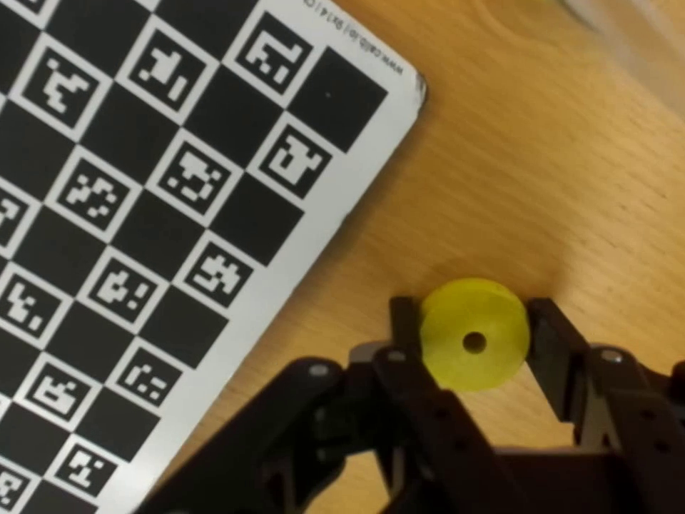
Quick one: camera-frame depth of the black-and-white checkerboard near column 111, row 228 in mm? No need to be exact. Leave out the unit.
152
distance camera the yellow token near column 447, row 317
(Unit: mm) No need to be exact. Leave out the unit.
156
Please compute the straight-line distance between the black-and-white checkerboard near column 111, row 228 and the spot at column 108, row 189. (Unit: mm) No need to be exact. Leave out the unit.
11
